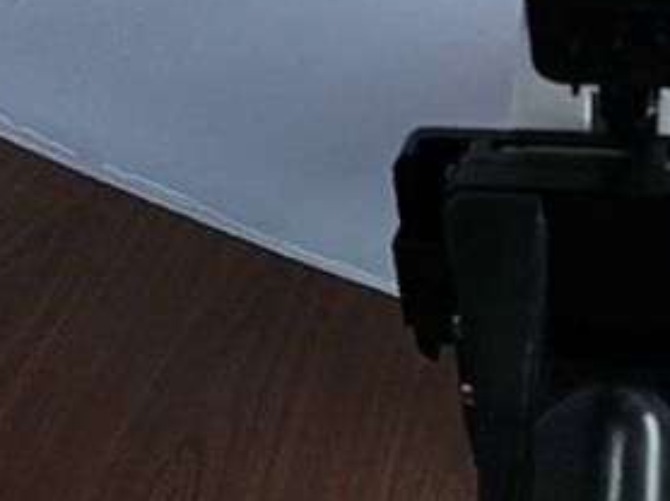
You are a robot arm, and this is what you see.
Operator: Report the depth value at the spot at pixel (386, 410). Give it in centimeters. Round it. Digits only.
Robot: 63
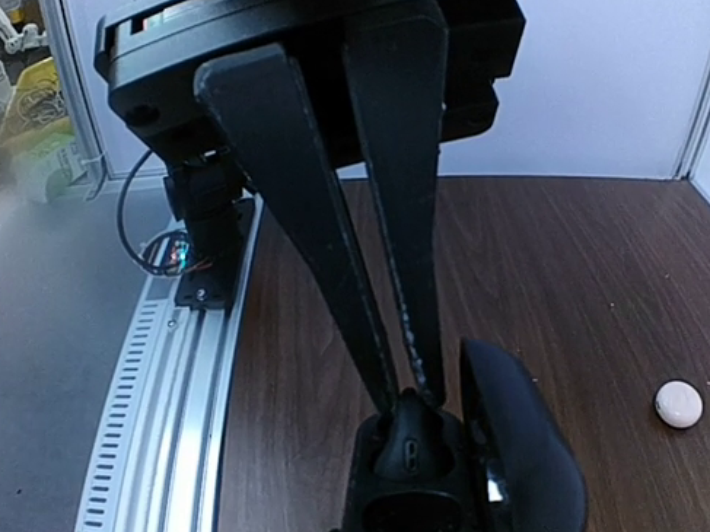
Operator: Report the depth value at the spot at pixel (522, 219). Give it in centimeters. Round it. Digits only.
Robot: 63
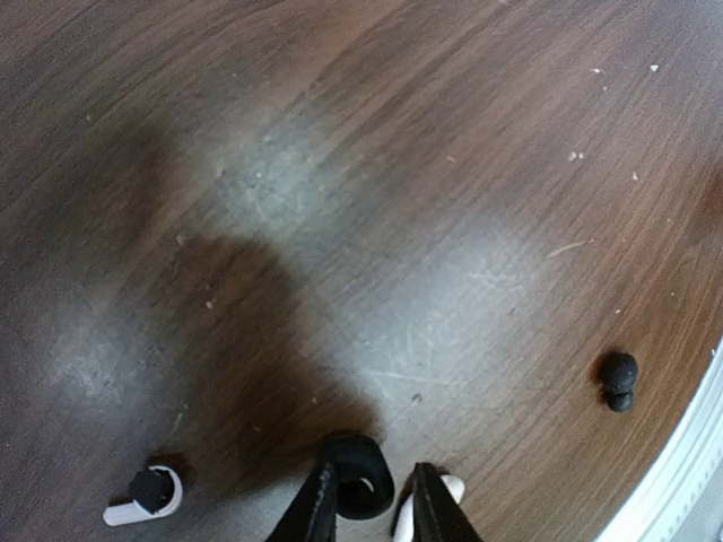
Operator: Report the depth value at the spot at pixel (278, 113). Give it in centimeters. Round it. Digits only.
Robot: 9
